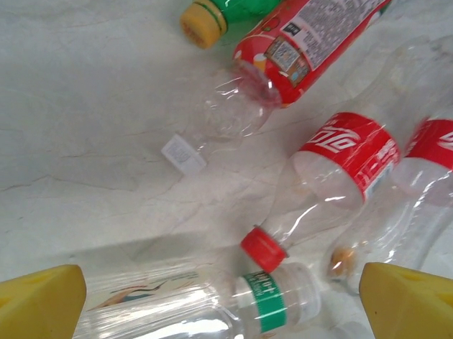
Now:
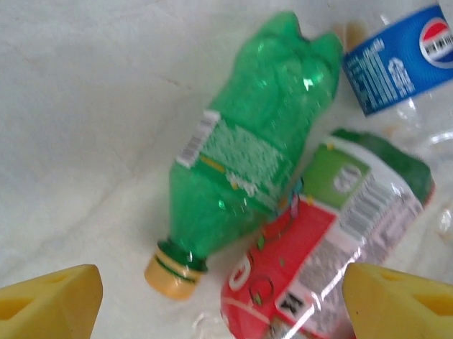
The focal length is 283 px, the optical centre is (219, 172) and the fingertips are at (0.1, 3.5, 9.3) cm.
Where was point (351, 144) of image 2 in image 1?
out of view
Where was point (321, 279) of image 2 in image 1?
[314, 15]
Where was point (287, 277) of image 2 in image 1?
[291, 14]
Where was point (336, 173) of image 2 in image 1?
out of view
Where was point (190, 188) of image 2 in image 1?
out of view
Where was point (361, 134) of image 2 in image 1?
out of view
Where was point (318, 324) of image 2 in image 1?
[307, 46]
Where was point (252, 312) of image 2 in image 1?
[262, 35]
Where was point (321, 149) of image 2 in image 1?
out of view
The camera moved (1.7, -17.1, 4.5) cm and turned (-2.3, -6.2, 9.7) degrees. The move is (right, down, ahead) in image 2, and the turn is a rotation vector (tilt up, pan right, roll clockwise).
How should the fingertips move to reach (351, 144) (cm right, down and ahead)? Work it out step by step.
Match in image 1: out of view, so can't triangulate
Depth ≈ 14.0 cm
Right of the camera = (x - centre x) × depth / focal length = (351 - 219) × 14.0 / 283 = 6.5 cm
Down from the camera = (y - centre y) × depth / focal length = (144 - 172) × 14.0 / 283 = -1.4 cm
Offset = (right, down, depth) - fingertips = (6.5, -1.4, 14.0) - (0.1, 3.5, 9.3) = (6.4, -4.9, 4.7) cm
If I closed now, would that point be between the fingertips? no
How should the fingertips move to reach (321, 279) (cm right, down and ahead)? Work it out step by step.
Match in image 1: (314, 15)
Lens distortion: small
Without the rotation = (314, 15) rotated by (2.3, 6.2, -9.7) degrees = (321, -24)
Disparity in y = -24 - 279 = -303 px
Pixels from centre = -24 - 172 = -196 px
Depth = (focal length × move down - pixels from centre × move ahead) / disparity = (283 × (-17.1) - (-196) × 4.5) / (-303) = (-4839.3 - (-882)) / (-303) = -3957.3 / (-303) = 13.1 cm
Right of the camera = (x - centre x) × depth / focal length = (321 - 219) × 13.1 / 283 = 4.7 cm
Down from the camera = (y - centre y) × depth / focal length = (279 - 172) × 13.1 / 283 = 5.0 cm
Offset = (right, down, depth) - fingertips = (4.7, 5.0, 13.1) - (0.1, 3.5, 9.3) = (4.6, 1.5, 3.8) cm
If I closed now, would that point be between the fingertips? no
